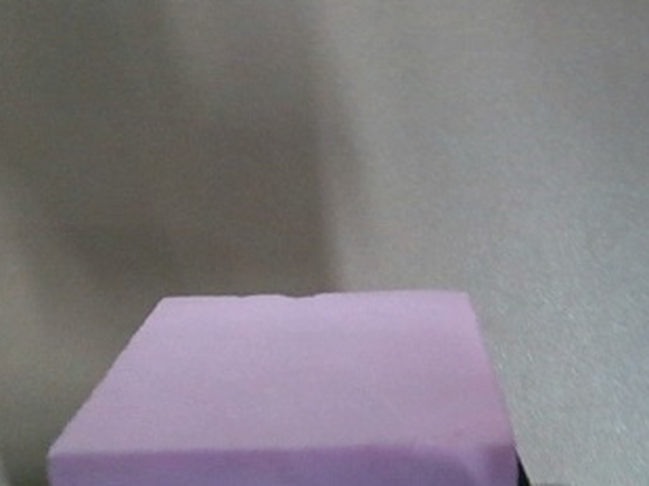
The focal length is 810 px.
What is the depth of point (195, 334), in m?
0.145
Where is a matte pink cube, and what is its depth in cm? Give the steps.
Location: (285, 466)
Endpoints: (49, 465), (513, 465)
Apparent span = 513 - 49 = 464 px
Real span ≈ 6.1 cm
Distance from the camera = focal length · real span / apparent span = 810 · 6.1 / 464 = 10.6 cm
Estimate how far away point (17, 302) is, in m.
0.230
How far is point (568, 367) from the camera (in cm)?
23.8
